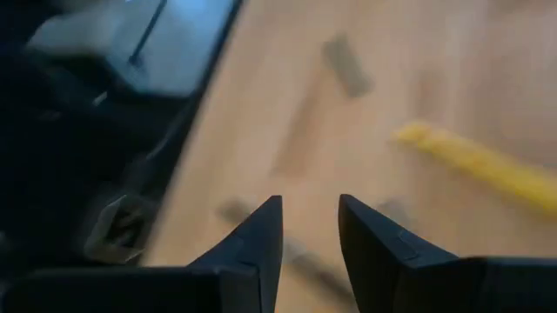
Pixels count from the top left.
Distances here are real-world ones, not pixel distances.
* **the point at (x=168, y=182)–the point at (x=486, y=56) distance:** 12.0 in
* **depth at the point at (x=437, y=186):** 7.9 in
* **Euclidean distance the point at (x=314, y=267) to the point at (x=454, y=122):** 6.0 in
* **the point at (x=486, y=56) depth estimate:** 9.0 in
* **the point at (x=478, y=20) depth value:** 9.7 in
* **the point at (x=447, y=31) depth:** 9.9 in
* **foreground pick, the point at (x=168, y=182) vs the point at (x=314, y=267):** the point at (x=314, y=267)
